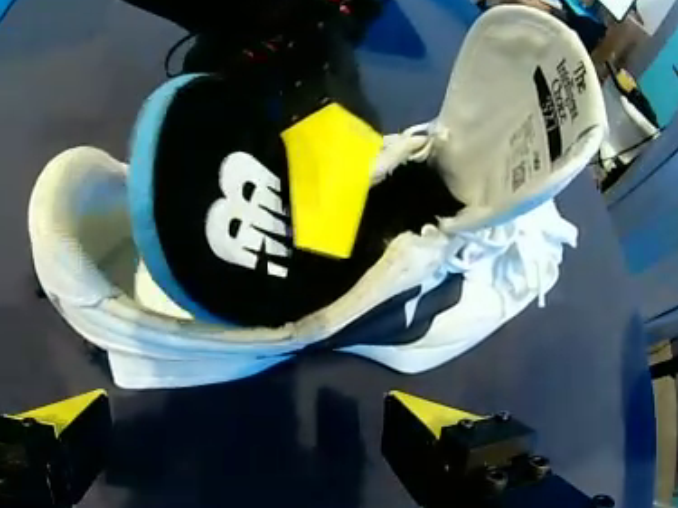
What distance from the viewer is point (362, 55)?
12.73 inches

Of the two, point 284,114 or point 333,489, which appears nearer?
point 284,114

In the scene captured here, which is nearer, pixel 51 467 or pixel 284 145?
pixel 51 467

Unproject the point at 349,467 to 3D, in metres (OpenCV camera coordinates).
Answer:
(0.011, 0.112, 0.181)

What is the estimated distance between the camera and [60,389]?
0.151m

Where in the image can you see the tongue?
[525,98]

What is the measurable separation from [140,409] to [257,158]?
0.144m

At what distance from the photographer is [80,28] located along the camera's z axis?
26.1 centimetres

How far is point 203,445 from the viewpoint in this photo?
165 mm

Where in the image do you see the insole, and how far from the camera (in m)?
[254,199], 0.096 m

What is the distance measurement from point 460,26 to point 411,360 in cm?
42.3

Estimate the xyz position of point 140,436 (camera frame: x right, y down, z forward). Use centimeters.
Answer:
(-9.5, 9.3, 15.7)

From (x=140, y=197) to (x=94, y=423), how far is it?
0.197ft

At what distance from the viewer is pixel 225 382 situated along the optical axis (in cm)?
18.1

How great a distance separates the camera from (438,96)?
0.323 m

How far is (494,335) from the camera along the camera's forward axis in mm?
237

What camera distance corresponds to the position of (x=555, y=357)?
24.6 centimetres

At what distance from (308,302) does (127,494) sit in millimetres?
145

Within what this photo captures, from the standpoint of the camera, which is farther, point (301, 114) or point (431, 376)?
point (431, 376)
